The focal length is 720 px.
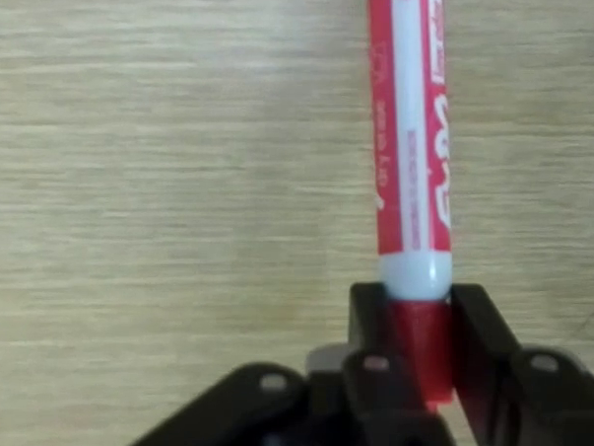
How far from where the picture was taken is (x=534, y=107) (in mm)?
189

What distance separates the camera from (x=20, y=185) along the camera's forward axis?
0.192 m

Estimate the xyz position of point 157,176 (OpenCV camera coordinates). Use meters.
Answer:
(-0.037, -0.012, 0.191)

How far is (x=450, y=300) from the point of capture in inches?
6.39

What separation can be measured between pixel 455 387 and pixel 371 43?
8.1 cm

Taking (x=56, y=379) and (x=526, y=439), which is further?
(x=56, y=379)

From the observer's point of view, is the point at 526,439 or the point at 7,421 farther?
the point at 7,421

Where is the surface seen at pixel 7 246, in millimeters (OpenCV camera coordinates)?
(-78, 6, 194)

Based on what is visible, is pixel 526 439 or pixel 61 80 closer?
pixel 526 439

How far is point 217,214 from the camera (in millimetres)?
193

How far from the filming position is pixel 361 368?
0.126 meters

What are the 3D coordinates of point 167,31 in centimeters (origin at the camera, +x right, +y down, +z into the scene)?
(-3.3, -4.9, 18.6)

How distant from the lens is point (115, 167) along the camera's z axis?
0.191 metres

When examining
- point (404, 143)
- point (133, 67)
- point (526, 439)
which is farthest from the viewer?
point (133, 67)

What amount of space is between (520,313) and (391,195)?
6.0 cm

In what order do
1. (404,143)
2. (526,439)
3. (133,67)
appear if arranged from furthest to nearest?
(133,67) > (404,143) > (526,439)

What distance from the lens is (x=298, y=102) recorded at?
189 mm

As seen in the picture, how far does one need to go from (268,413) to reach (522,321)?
0.361 feet

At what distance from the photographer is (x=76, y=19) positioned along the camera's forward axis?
186 millimetres

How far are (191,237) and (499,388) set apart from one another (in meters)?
0.095

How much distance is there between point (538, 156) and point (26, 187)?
0.444 feet

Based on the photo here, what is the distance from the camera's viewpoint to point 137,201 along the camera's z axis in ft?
0.631

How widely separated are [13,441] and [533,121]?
0.168 meters
